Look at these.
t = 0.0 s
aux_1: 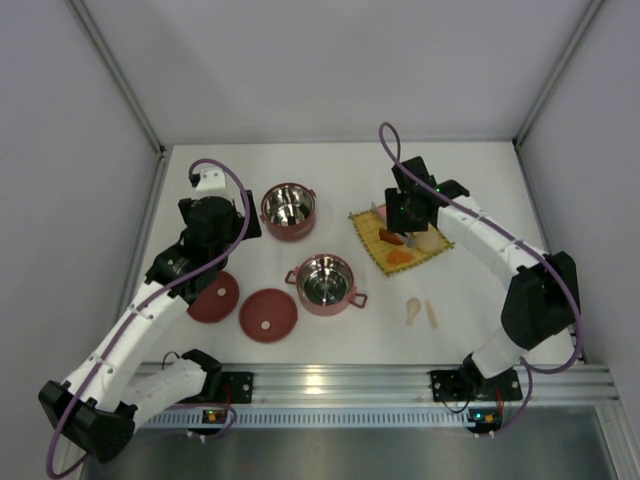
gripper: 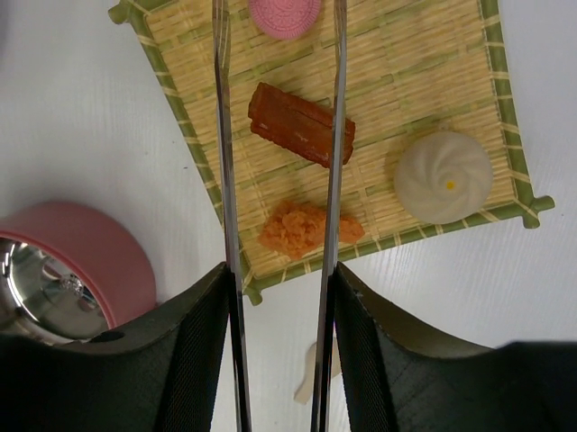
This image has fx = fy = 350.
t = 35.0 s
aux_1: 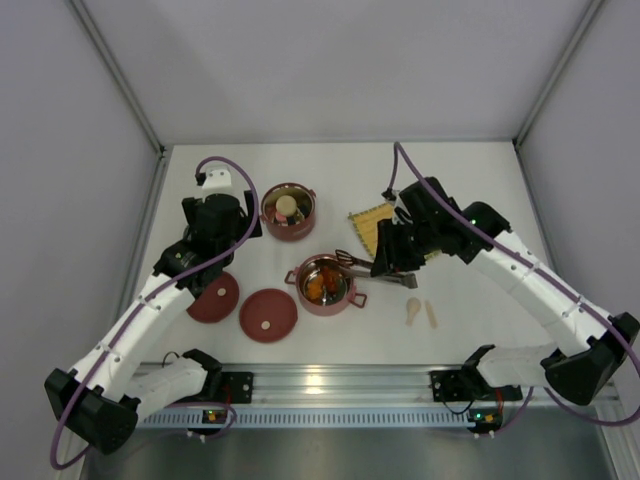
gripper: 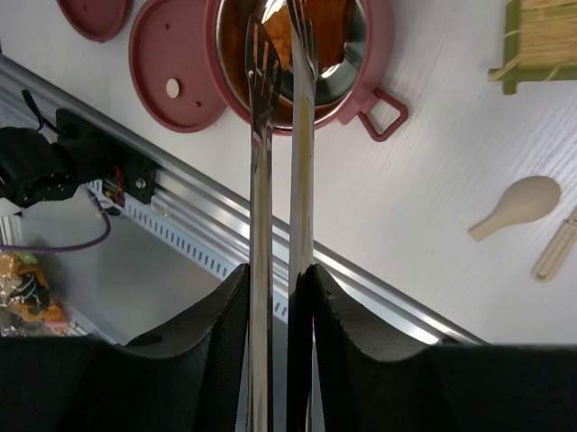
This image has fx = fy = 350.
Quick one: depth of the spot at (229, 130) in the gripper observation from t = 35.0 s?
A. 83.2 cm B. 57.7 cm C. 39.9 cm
C

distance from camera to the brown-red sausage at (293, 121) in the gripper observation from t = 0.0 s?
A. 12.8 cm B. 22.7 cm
B

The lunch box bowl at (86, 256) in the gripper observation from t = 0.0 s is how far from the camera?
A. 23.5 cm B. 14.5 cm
A

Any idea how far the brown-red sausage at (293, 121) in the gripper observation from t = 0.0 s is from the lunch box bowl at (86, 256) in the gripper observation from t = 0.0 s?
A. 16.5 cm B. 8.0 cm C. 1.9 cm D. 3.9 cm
A

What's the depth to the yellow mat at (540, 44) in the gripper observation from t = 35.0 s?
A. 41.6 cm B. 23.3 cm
B

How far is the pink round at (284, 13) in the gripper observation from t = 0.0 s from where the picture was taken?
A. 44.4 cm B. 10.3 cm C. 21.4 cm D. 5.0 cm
C

